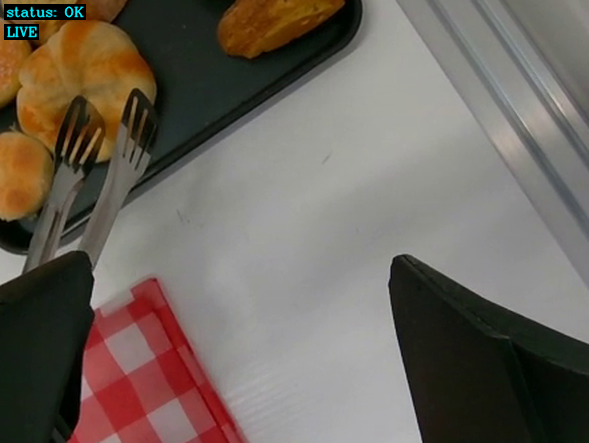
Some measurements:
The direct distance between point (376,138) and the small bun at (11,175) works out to 28 centimeters.
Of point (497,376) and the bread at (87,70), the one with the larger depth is the bread at (87,70).
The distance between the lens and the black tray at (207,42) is 42 centimeters.
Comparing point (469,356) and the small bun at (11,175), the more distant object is the small bun at (11,175).
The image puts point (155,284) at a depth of 40 centimeters.
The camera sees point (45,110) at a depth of 39 centimeters.
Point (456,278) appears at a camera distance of 39 centimeters.
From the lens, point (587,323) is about 39 centimeters away.
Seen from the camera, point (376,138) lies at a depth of 40 centimeters.
